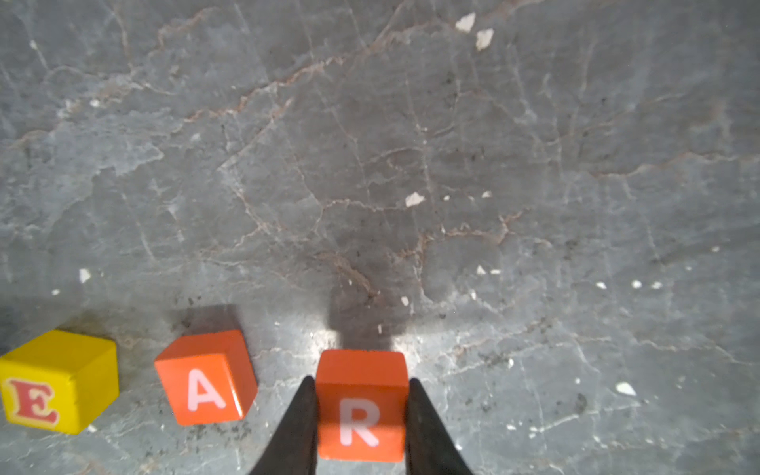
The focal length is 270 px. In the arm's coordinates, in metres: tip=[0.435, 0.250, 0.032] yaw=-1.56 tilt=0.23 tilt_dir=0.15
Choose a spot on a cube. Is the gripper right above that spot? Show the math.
Cube: pixel (204, 368)
Spot straight below the gripper: (367, 389)
Error right in the image: about -0.062 m
Error up in the image: about 0.003 m
Image right, in the arm's axes = (cos(yaw), sin(yaw)) = (cos(-1.56), sin(-1.56)) = (0.011, -1.000)
Image up, in the arm's axes = (-sin(yaw), cos(yaw)) = (1.000, 0.011)
Move = error right * image right + error up * image up = -0.062 * (0.011, -1.000) + 0.003 * (1.000, 0.011) = (0.002, 0.062) m
Goal = tip + move = (0.435, 0.250) + (0.002, 0.062) = (0.437, 0.312) m
Length of the move = sqrt(0.002^2 + 0.062^2) = 0.062 m
Lined up (within 0.02 m)? 0.062 >= 0.02, so no
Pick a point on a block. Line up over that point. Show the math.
Block: pixel (59, 375)
Spot straight below the gripper: (367, 389)
Error right in the image: about -0.115 m
Error up in the image: about 0.001 m
Image right, in the arm's axes = (cos(yaw), sin(yaw)) = (cos(-1.56), sin(-1.56)) = (0.011, -1.000)
Image up, in the arm's axes = (-sin(yaw), cos(yaw)) = (1.000, 0.011)
Move = error right * image right + error up * image up = -0.115 * (0.011, -1.000) + 0.001 * (1.000, 0.011) = (0.000, 0.115) m
Goal = tip + move = (0.435, 0.250) + (0.000, 0.115) = (0.435, 0.365) m
Length of the move = sqrt(0.000^2 + 0.115^2) = 0.115 m
Lined up to begin with (within 0.02 m)? 0.115 >= 0.02, so no
